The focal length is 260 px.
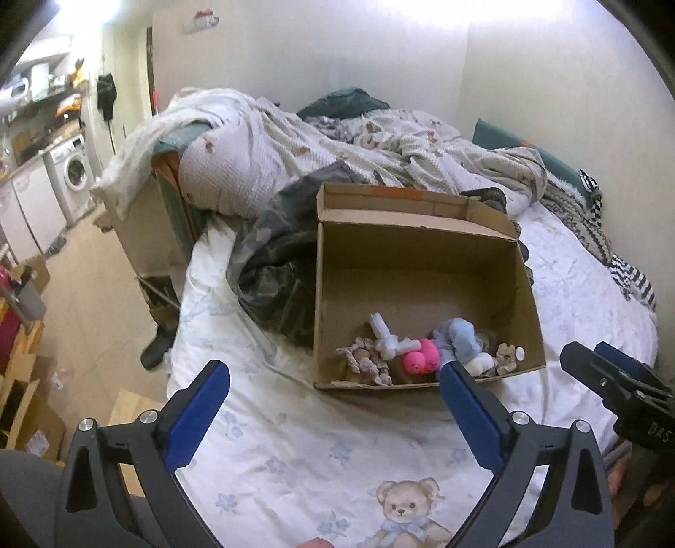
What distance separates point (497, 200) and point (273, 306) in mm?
417

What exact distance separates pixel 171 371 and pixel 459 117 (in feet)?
6.982

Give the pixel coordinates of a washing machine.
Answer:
(74,177)

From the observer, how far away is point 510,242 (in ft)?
0.994

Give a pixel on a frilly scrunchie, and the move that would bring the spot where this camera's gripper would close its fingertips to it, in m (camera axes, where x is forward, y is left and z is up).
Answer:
(363, 358), offset (0.176, -0.035, -0.053)

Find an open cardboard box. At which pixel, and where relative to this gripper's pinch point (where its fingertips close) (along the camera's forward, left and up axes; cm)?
(422, 274), offset (25.9, -13.7, 5.4)

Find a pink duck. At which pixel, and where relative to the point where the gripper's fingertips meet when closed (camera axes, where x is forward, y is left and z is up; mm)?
(422,361), offset (158, -105, -55)

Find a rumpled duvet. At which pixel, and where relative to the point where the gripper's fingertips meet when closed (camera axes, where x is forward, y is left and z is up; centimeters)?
(295, 156), offset (41.4, 8.9, 33.6)

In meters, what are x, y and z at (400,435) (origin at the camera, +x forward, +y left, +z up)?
(0.259, -0.076, -0.172)

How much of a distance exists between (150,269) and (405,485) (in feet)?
3.455

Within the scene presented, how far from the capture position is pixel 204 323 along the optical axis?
355 mm

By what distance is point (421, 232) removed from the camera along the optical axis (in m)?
0.305

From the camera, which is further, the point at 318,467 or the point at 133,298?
the point at 133,298

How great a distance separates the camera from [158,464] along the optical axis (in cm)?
4.1

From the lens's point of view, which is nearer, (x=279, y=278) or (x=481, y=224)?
(x=279, y=278)

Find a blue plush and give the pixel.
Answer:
[462,339]

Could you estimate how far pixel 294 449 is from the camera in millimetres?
243

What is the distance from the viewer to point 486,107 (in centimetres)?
118.8

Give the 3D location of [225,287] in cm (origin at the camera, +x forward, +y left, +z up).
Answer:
(40.4, 18.0, -0.1)

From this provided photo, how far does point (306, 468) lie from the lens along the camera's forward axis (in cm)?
22.8

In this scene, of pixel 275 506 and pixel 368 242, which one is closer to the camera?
pixel 275 506

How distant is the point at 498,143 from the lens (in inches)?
43.61

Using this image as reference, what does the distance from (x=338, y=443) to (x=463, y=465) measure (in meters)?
0.157
